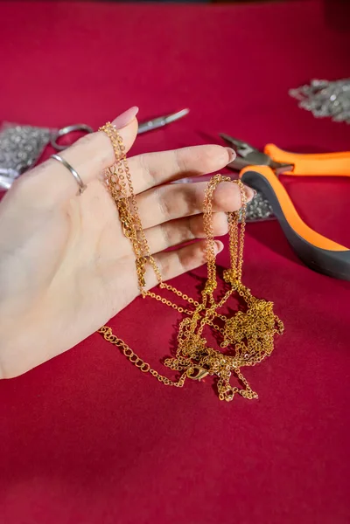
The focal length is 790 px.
larger in reality the scissors near [141, 127] or the silver ring on finger: the scissors
foreground pick, the silver ring on finger vs the scissors near [141, 127]: the silver ring on finger
spatial distance the scissors near [141, 127] to the silver ring on finger near [73, 172]: 18.8 cm
